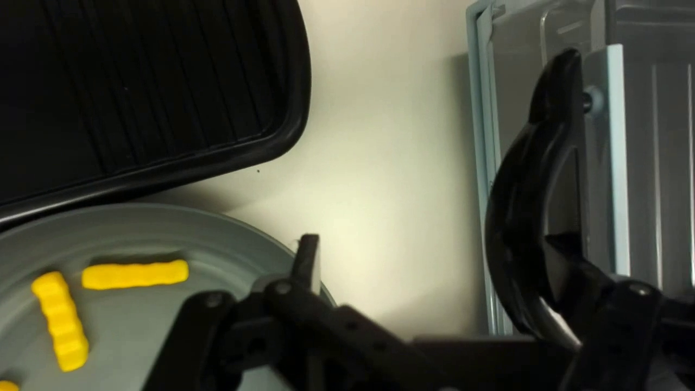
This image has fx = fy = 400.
Input: what's the real distance the point at (191, 214) to the point at (150, 278)
Output: The distance is about 4.8 cm.
Input: From where this photo was taken, how far away is the curved black door handle located at (507, 228)?
Output: It's about 15.2 cm away.
Input: distance camera the point at (550, 162)
Output: I'd estimate 14.7 cm.
